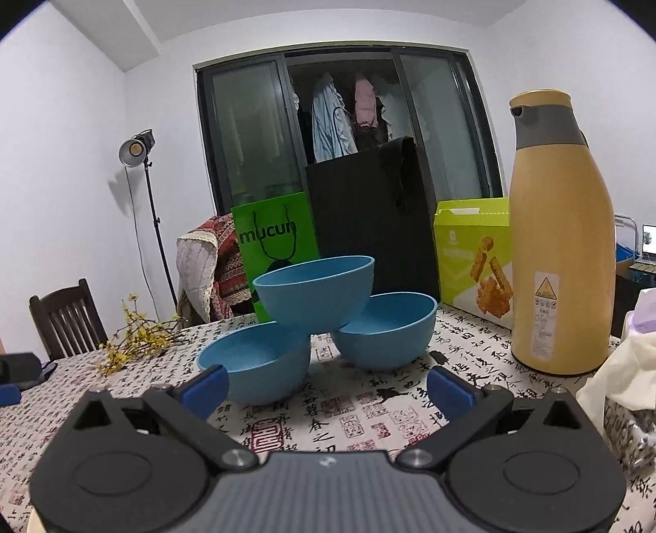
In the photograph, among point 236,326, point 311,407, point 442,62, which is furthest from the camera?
point 442,62

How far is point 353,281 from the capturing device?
31.5 cm

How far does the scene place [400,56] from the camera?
193.6 cm

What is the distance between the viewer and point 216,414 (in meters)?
0.35

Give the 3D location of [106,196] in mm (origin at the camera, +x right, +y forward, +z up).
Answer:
(-1365, 1433, 615)

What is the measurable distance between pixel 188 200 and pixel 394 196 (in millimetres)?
1699

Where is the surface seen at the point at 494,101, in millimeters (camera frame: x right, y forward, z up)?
(1494, 2030, 1761)

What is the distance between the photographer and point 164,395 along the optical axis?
0.260 ft

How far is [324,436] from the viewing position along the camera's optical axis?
282 mm

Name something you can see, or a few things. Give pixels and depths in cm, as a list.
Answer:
- top bowl (315, 294): 31.1 cm
- flask (561, 245): 23.3 cm
- yellow box (476, 254): 44.2 cm

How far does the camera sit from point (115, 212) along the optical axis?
60.66 inches

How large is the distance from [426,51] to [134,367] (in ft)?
9.64

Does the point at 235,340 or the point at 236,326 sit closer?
the point at 235,340

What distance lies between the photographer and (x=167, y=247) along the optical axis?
1.77m

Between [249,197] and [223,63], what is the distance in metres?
1.13

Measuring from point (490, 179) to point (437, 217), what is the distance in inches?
91.24

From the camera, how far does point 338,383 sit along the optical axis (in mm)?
380

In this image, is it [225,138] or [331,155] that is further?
[331,155]
